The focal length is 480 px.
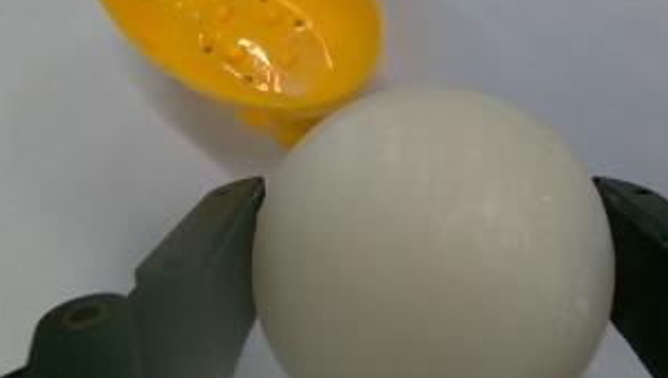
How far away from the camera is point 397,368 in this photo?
0.068 meters

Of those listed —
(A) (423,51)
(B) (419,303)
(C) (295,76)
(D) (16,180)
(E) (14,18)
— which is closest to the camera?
(B) (419,303)

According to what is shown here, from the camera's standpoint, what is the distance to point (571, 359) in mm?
66

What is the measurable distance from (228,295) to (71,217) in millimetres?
173

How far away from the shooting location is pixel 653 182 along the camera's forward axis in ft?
0.570

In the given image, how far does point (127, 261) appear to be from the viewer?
8.18 inches

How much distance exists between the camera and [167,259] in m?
0.070

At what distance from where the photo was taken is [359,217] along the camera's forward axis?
7.0 cm

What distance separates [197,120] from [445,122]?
16.8 cm

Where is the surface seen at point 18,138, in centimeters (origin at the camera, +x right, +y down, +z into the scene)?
(-14.4, -2.4, 23.6)

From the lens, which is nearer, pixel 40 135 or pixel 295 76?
pixel 295 76

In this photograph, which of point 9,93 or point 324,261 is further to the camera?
point 9,93

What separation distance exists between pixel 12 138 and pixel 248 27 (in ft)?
0.426

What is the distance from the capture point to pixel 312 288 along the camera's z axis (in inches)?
2.85

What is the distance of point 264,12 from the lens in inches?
7.53

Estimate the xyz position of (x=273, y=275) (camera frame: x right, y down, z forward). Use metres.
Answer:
(-0.009, 0.014, 0.078)

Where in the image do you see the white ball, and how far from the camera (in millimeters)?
(432, 264), 67 millimeters
